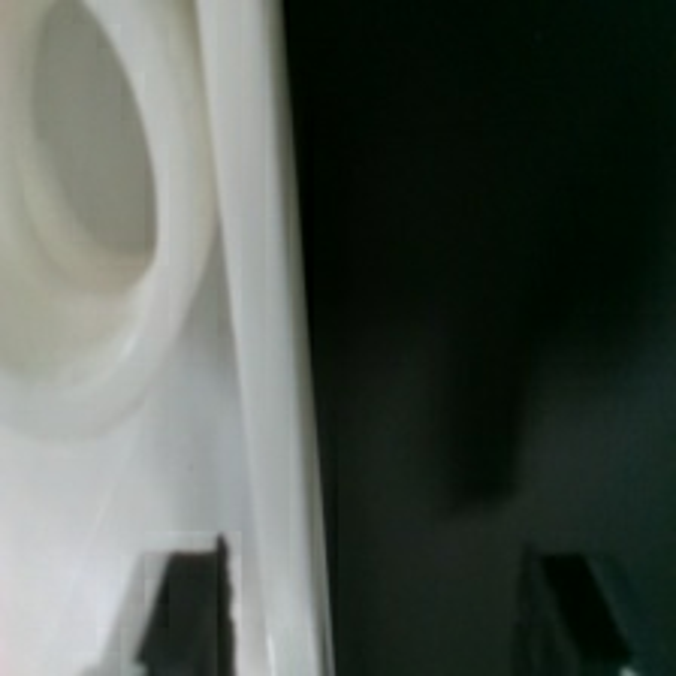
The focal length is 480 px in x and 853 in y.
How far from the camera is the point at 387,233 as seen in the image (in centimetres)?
9.5

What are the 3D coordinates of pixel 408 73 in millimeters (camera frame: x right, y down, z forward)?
(12, -27, 89)

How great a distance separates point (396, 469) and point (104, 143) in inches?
2.73

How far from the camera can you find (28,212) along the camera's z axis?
8.8cm

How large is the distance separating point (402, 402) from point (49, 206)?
73mm

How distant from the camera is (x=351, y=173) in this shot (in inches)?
3.62

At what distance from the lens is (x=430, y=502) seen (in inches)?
4.22

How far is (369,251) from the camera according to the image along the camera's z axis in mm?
95

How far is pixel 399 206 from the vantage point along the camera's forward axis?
9.4 cm

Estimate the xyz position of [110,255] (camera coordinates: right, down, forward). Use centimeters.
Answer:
(-4.6, -0.9, 9.4)

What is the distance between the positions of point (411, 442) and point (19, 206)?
0.264ft

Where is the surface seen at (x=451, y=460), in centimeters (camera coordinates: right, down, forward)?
(2.4, 1.6, 10.5)

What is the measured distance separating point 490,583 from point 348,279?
0.054 meters

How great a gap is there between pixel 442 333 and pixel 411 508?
0.024 m

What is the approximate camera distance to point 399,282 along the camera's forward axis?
97 mm

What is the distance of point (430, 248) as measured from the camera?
0.096 metres

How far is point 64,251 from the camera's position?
91 mm
